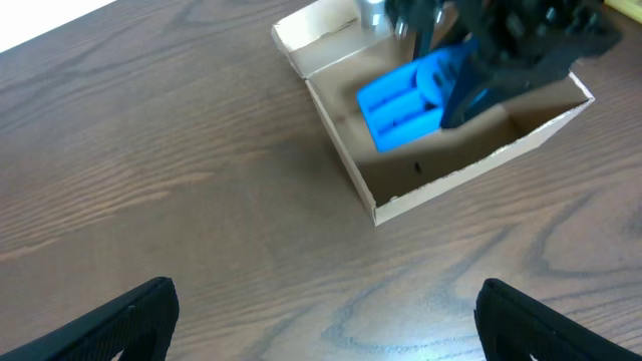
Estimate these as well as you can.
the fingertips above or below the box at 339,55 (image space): below
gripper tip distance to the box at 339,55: 0.37 meters
